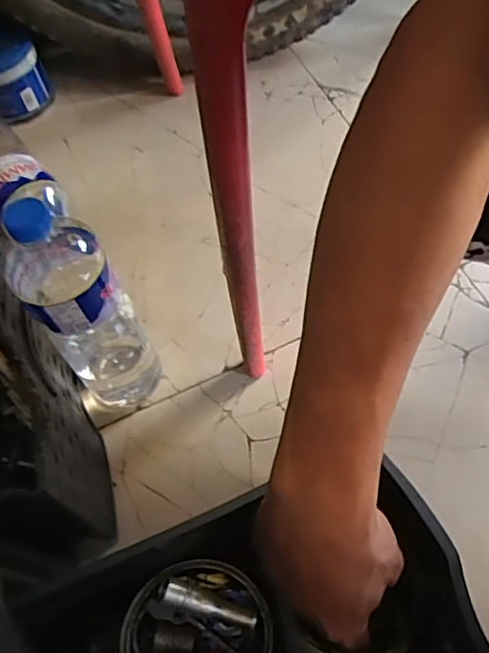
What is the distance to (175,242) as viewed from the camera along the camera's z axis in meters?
0.745

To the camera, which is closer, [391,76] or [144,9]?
[391,76]

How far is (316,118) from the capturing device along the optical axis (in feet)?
2.664

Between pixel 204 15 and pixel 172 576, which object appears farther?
pixel 172 576

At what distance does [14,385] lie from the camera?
538 millimetres

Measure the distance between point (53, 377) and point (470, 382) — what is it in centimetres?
41.9

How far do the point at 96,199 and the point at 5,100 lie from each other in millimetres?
197

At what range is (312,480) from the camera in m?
0.299

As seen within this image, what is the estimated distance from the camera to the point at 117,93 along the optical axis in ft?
2.963

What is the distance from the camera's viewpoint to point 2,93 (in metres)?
0.820

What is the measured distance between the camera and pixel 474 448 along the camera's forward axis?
57.6 centimetres

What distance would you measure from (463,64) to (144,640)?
0.409m

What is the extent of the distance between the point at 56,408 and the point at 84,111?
0.538 meters

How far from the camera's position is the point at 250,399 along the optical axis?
2.048ft

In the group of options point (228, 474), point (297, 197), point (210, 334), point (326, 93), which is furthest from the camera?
point (326, 93)

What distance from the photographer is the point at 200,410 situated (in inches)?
24.55

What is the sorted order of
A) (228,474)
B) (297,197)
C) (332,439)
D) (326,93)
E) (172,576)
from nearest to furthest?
1. (332,439)
2. (172,576)
3. (228,474)
4. (297,197)
5. (326,93)

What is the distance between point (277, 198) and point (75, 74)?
0.414 metres

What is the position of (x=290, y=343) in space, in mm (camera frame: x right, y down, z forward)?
(52, 19, 648)

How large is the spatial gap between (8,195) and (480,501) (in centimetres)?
59.8

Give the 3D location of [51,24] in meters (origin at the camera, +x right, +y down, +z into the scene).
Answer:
(-0.245, -0.385, 0.787)

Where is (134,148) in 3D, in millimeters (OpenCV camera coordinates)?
(-148, -240, 823)

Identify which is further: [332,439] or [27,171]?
[27,171]
